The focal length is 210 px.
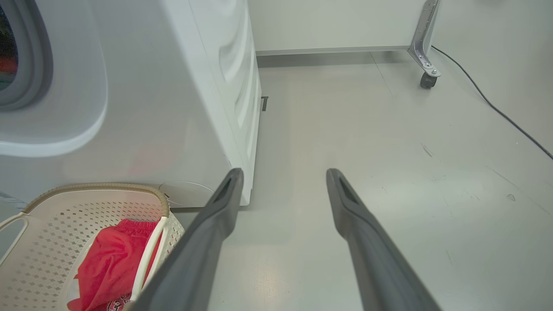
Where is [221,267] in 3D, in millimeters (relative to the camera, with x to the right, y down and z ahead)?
(-108, 193, 426)

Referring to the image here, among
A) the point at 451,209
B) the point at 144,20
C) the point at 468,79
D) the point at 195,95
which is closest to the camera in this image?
the point at 144,20

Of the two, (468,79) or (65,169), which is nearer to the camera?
(65,169)

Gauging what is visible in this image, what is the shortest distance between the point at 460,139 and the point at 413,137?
0.128 meters

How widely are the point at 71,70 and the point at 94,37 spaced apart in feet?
0.245

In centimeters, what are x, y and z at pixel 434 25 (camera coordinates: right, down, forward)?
(56.8, -52.3, 71.6)

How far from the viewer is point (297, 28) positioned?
75.9 centimetres

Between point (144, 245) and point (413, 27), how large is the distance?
1.044 m

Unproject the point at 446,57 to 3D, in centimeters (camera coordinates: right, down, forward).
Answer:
(73.0, -49.0, 86.1)

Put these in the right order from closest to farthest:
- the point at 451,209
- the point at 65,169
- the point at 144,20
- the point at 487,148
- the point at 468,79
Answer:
1. the point at 144,20
2. the point at 65,169
3. the point at 451,209
4. the point at 487,148
5. the point at 468,79

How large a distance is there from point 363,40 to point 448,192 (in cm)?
62.2

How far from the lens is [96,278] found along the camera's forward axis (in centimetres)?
33.5

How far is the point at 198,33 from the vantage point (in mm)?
239

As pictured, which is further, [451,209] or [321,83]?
[321,83]

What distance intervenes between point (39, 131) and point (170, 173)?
19.7cm

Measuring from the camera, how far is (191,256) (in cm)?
6.3

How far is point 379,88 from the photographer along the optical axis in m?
0.760

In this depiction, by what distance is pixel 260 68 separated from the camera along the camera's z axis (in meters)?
0.947

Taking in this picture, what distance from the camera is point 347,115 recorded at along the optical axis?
68.4cm

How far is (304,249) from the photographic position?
0.433 meters

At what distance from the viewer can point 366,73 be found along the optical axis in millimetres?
833

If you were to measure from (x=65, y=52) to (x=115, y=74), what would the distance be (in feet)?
0.215

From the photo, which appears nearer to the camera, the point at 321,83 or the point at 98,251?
the point at 98,251
